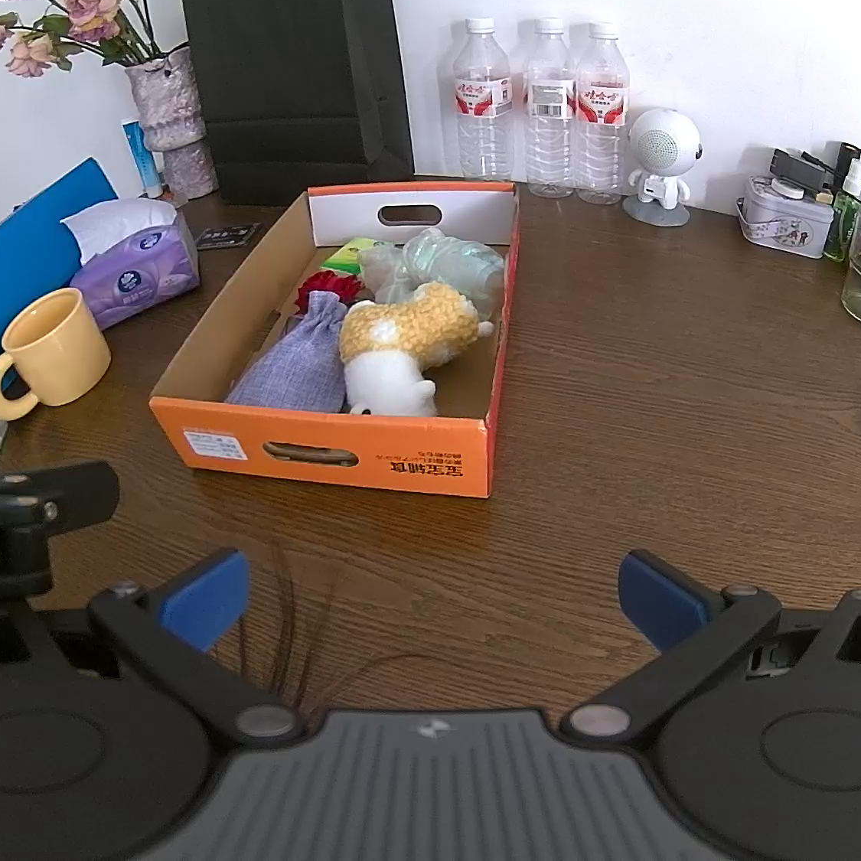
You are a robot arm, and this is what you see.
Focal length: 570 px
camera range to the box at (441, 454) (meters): 0.325
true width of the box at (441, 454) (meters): 0.239
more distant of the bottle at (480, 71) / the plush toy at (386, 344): bottle
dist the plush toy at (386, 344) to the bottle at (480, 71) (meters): 0.395
